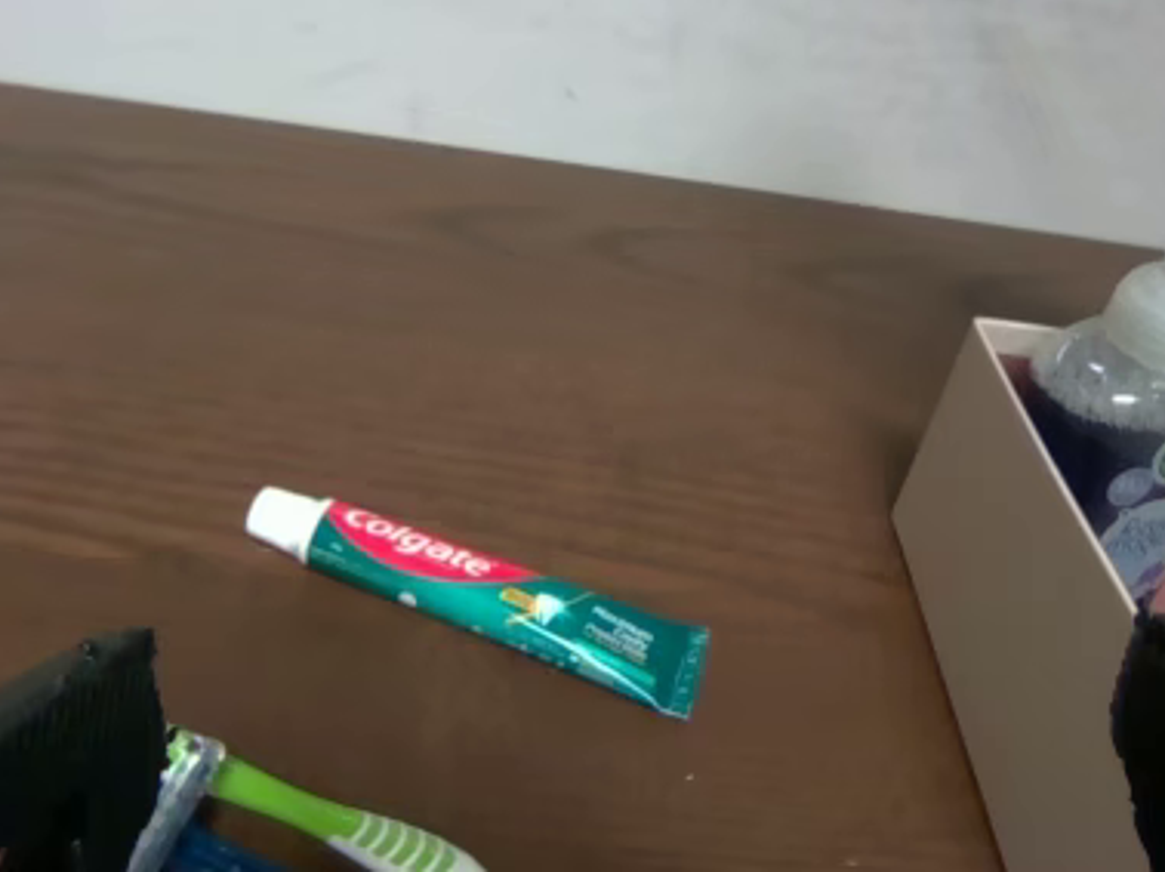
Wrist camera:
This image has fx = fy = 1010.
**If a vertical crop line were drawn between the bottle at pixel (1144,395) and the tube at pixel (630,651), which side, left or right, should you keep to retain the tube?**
Left

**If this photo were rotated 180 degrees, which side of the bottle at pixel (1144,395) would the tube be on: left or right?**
Right

